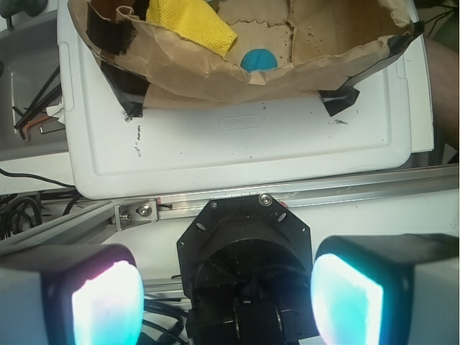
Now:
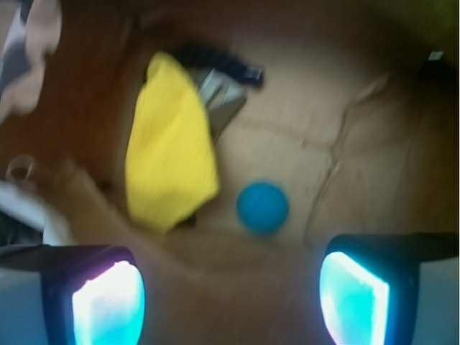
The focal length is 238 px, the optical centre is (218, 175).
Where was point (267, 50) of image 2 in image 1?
out of view
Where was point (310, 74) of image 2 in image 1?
out of view
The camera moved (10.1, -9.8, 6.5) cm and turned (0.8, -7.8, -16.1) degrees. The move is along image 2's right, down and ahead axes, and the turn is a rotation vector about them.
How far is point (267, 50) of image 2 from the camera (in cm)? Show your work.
In image 1: out of view, so can't triangulate
Estimated depth ≈ 19.5 cm
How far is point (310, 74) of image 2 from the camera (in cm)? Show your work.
In image 1: out of view, so can't triangulate
Estimated depth ≈ 18.8 cm
